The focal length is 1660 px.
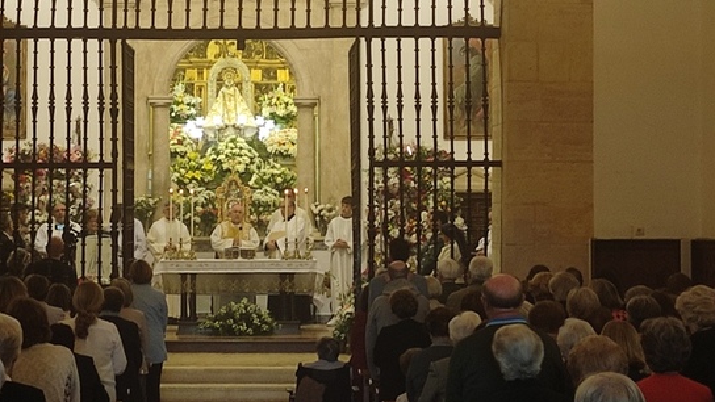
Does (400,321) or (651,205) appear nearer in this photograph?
(400,321)

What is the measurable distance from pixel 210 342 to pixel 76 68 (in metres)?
7.57

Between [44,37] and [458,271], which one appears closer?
[458,271]

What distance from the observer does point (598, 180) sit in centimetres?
1451

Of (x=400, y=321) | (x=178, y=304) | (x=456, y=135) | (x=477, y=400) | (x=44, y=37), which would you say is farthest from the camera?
(x=456, y=135)

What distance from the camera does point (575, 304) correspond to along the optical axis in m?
7.85

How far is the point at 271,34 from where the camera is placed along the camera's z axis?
14.5m

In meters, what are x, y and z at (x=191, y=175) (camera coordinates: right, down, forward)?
(-2.08, -0.32, 20.66)

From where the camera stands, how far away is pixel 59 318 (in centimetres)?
923

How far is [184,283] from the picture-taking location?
1684 centimetres

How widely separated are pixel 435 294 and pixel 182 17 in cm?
1193

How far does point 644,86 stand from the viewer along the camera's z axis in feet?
47.8

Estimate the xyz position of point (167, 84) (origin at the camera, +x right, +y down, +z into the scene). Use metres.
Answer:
(-2.59, -1.59, 22.52)

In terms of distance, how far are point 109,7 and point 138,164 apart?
216 cm

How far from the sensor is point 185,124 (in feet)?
73.0

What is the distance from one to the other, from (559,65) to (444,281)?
3.01 meters

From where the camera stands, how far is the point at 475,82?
2271cm

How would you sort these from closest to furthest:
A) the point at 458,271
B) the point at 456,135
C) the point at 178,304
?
1. the point at 458,271
2. the point at 178,304
3. the point at 456,135

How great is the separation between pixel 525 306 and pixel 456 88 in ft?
44.2

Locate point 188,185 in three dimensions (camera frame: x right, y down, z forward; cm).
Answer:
(-212, -19, 2072)

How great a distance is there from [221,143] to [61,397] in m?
13.8

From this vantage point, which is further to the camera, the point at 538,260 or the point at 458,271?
the point at 538,260

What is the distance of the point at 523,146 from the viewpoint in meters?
14.4
